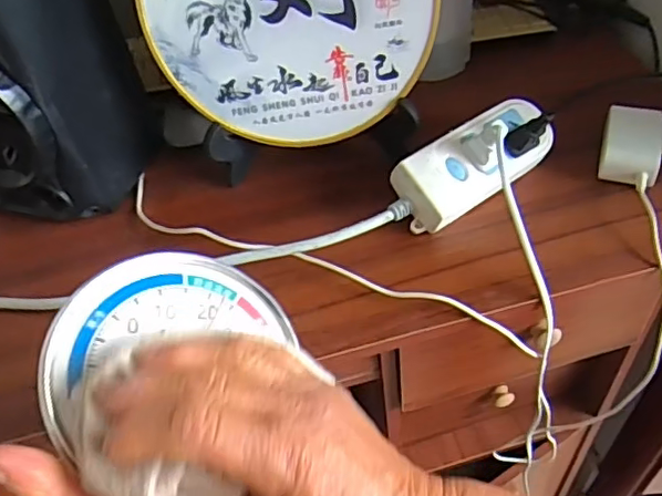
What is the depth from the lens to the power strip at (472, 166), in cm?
46.5
